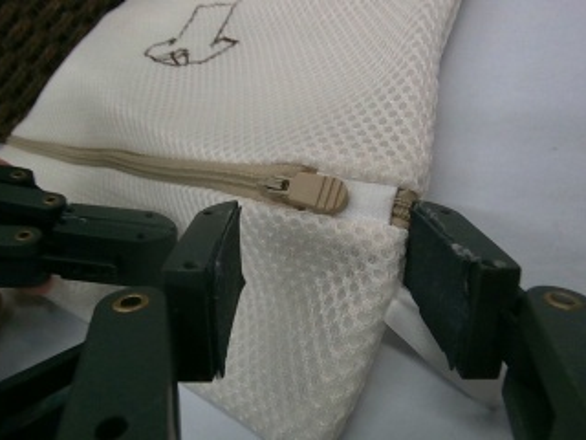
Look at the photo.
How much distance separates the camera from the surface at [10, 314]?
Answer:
19.8 cm
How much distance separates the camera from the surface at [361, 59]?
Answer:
15.7 cm
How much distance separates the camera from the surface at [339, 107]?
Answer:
14.2 cm
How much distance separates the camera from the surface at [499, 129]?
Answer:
12.3 cm
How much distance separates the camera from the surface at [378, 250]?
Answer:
9.3 cm
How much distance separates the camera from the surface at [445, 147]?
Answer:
12.5 cm
